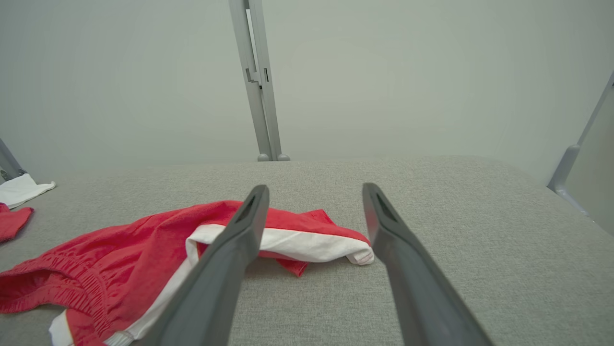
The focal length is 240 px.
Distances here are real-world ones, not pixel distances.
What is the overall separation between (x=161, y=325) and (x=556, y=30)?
88.2 centimetres

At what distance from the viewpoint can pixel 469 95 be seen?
633 millimetres

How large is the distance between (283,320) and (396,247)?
172mm

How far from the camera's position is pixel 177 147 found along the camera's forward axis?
31.22 inches

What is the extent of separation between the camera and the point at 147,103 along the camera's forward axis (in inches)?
28.44

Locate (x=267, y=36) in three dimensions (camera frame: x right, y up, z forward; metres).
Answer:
(-0.103, 0.346, 0.600)

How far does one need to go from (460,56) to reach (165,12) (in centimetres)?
75.9

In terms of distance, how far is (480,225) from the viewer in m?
0.281

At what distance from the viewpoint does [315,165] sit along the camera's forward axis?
440 millimetres

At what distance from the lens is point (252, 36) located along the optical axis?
608 mm

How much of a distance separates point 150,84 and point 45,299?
2.157ft

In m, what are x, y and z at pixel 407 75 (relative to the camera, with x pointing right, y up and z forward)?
(0.262, 0.253, 0.619)

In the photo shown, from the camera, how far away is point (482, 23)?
1.796 ft

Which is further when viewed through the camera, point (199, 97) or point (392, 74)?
point (199, 97)

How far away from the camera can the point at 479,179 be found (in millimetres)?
371

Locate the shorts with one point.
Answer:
(143, 250)

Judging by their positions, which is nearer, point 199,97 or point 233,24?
point 233,24

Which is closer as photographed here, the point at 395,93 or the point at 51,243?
the point at 51,243
